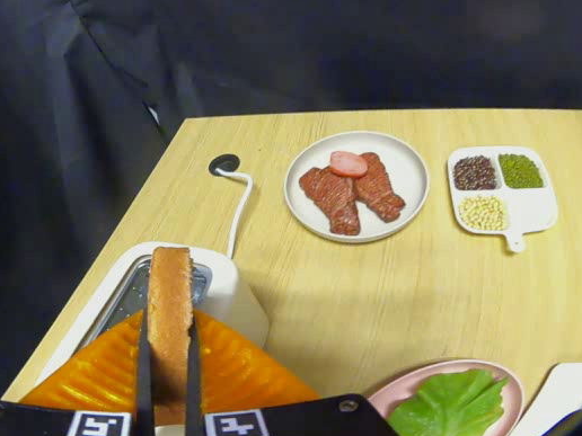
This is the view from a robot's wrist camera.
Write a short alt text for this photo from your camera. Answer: A robot gripper holds a slice of bread above a white toaster on a wooden table set with plates of food.
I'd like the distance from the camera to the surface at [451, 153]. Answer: 526 millimetres
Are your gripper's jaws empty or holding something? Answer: Holding something
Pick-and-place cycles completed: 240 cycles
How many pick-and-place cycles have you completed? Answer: I have completed 240 pick-and-place cycles.
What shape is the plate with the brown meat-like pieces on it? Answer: Round
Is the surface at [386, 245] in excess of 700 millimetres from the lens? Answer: No
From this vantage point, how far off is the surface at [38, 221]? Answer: 727 millimetres
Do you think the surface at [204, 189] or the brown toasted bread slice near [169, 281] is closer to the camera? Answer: The brown toasted bread slice near [169, 281]
